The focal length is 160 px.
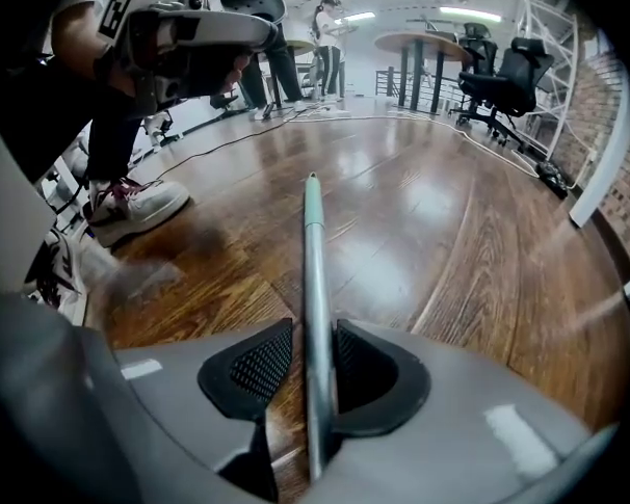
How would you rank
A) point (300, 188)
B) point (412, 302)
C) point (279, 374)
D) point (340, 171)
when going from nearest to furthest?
point (279, 374)
point (412, 302)
point (300, 188)
point (340, 171)

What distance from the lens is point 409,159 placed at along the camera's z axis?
0.266 m

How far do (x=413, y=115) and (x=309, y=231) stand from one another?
4.086 feet

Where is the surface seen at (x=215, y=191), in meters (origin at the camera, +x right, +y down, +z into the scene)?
(-0.190, -0.114, 0.258)

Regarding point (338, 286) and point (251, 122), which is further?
point (251, 122)

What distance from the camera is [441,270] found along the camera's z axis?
0.416 feet

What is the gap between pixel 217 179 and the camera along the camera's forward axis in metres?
0.292

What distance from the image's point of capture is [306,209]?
18.1 cm

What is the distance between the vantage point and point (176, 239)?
18.7 cm

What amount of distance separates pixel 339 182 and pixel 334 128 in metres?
0.402

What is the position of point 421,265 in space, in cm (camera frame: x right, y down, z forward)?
(10.1, 1.4, 13.3)

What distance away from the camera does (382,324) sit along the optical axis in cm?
10.9

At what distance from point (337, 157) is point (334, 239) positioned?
221 mm

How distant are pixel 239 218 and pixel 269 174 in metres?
0.127

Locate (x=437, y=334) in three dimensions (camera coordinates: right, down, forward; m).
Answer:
(0.095, 0.065, 0.097)

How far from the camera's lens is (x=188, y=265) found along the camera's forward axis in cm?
15.7

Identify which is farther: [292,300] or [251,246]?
[251,246]

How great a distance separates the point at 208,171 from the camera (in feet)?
1.099

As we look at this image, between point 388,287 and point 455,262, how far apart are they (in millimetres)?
83

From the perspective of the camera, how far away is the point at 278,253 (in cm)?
15.8

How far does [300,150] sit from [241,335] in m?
0.389

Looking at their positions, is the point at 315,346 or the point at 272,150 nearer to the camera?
the point at 315,346

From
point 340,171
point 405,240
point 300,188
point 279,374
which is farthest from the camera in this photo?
point 340,171
